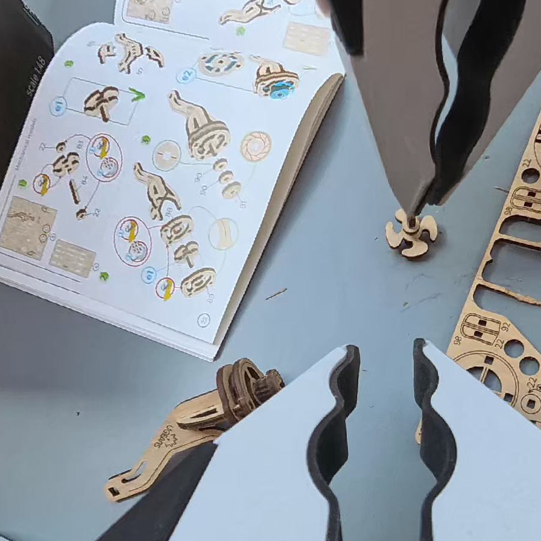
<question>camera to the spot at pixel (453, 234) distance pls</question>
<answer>Roughly 8.2 inches</answer>
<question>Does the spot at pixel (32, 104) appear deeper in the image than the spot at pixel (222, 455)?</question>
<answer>Yes</answer>
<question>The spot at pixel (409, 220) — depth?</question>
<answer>Roughly 8.0 inches</answer>
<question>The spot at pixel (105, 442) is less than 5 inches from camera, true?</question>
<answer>No</answer>
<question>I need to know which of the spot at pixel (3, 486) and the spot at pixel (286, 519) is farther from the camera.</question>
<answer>The spot at pixel (3, 486)</answer>
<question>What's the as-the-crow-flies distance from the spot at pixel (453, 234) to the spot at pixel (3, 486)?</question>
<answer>Roughly 9.0 inches</answer>
